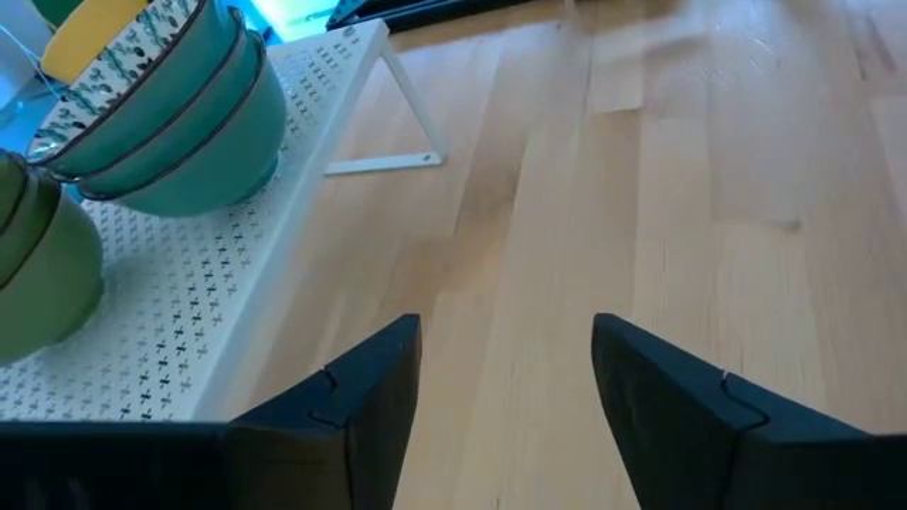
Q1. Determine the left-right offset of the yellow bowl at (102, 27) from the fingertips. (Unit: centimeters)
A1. left by 22.5 cm

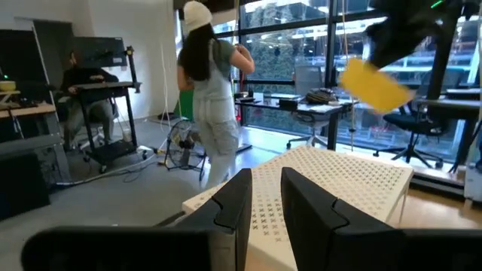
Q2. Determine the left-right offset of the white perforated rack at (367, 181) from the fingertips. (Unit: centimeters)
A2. right by 17.9 cm

